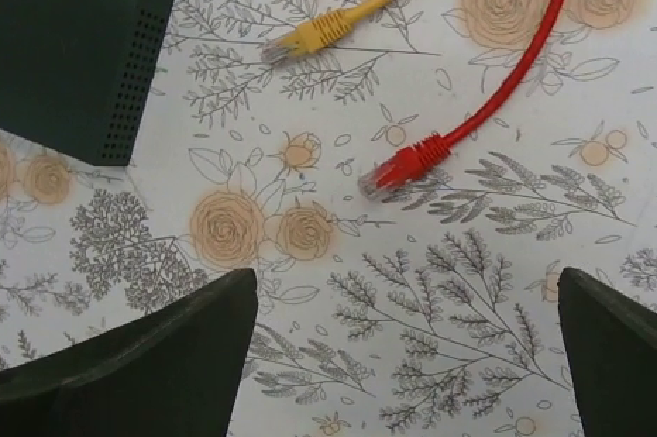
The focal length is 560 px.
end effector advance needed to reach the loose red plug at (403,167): 9.1 cm
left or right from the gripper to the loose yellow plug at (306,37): left
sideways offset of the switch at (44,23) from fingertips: 17.1 cm to the left
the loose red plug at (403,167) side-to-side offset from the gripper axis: 0.2 cm to the left
